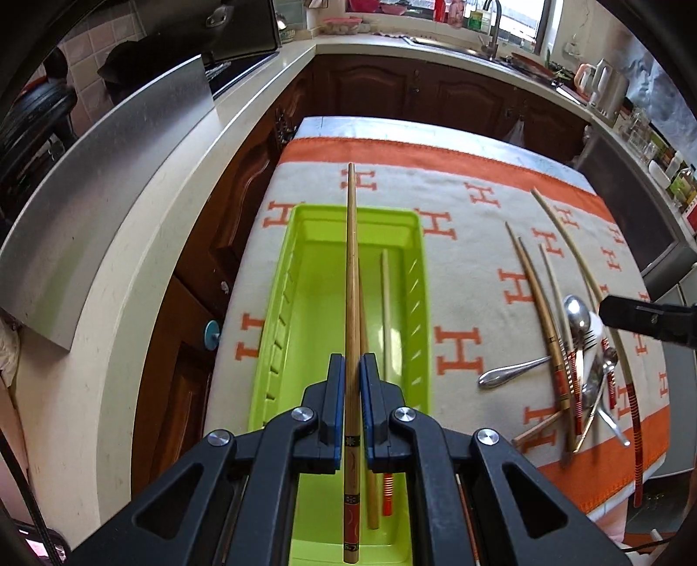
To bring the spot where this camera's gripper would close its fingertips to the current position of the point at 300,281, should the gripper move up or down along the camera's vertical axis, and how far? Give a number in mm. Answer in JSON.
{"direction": "up", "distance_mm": 47}

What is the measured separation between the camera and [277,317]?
0.20 metres

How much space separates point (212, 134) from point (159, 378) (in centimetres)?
25.3

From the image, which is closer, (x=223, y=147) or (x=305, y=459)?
(x=305, y=459)

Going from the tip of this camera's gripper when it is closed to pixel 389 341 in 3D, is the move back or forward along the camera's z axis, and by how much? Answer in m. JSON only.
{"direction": "forward", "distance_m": 0.090}

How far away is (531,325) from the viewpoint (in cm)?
23.0

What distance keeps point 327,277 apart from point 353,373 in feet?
0.49

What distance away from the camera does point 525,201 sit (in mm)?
323

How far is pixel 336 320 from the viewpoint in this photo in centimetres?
23.1

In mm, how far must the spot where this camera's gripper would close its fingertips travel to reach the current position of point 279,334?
88

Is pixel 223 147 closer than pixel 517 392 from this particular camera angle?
No

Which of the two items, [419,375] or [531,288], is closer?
[419,375]

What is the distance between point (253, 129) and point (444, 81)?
0.71 metres

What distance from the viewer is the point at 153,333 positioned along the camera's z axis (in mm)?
185

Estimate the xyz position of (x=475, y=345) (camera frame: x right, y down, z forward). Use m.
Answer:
(0.117, 0.046, 0.222)

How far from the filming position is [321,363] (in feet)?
0.70

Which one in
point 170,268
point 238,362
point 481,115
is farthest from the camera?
point 481,115

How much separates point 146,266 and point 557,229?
48.7 cm

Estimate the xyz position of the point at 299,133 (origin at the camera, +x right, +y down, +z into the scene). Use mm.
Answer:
(-80, -275, 393)

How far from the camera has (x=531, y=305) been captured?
24.1 centimetres

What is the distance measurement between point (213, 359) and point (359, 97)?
0.88 metres

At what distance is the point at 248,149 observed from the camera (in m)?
0.34

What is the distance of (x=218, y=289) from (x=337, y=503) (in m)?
0.27

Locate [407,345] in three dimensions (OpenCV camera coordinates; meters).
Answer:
(0.049, 0.041, 0.213)

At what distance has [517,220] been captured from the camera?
11.85 inches

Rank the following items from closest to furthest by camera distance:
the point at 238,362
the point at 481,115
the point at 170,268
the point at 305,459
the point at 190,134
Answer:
1. the point at 305,459
2. the point at 170,268
3. the point at 238,362
4. the point at 190,134
5. the point at 481,115

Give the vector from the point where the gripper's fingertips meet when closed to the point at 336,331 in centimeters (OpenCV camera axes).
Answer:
(-0.8, -0.4, 9.5)
